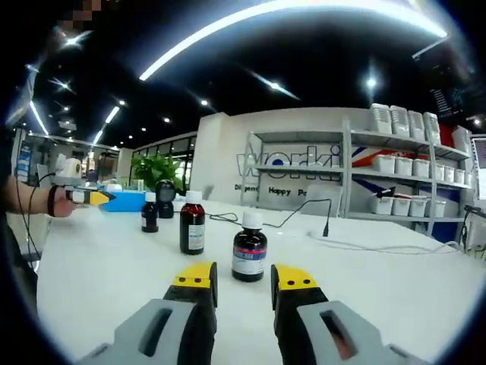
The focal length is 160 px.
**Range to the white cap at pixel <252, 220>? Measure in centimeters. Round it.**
The camera sees the white cap at pixel <252, 220> at a depth of 21 centimeters.

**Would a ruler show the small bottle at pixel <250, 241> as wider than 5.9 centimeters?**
no

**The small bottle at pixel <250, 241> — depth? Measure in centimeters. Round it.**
The small bottle at pixel <250, 241> sits 20 centimeters from the camera.

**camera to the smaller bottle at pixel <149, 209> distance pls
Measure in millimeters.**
Looking through the camera, the smaller bottle at pixel <149, 209> is about 336 millimeters away.

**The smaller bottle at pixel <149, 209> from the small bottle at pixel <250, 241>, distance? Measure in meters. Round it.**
From the smaller bottle at pixel <149, 209> to the small bottle at pixel <250, 241> it is 0.28 meters.

